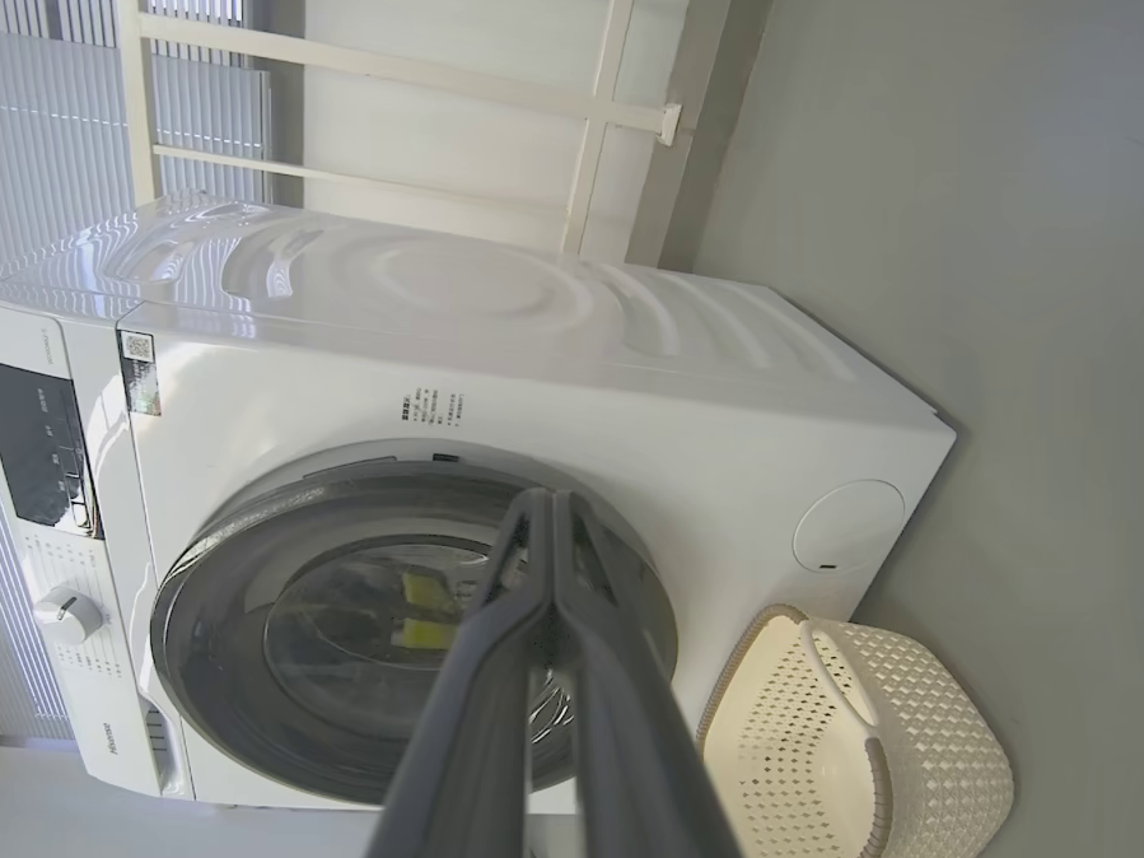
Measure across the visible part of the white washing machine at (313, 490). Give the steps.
True size ≈ 80.1 cm
Edges: (22, 567), (853, 350)
Size in the image = √((853 − 22)² + (567 − 350)²) = 859 px
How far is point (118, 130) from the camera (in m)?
1.168
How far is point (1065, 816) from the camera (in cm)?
41.8
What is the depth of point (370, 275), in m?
0.590
